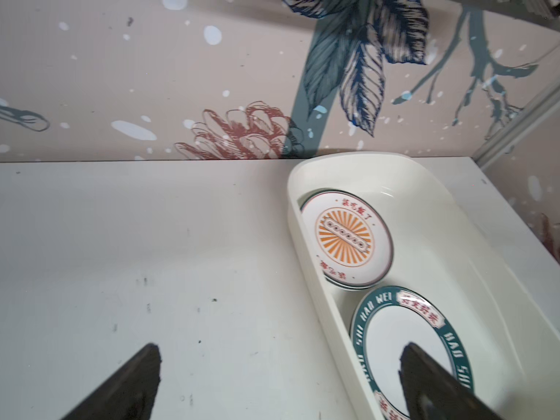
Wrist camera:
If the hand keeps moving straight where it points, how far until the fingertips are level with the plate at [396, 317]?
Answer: 21 centimetres or so.
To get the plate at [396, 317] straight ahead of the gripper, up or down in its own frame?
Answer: Move down.
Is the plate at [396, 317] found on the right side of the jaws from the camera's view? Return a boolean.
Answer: true
